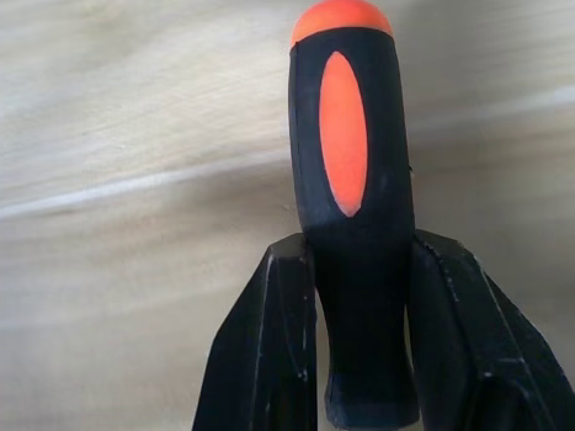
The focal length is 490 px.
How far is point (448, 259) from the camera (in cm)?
8.4
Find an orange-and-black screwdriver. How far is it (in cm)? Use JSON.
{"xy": [350, 192], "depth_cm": 9.0}
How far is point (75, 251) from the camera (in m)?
0.129
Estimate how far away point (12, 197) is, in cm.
13.6
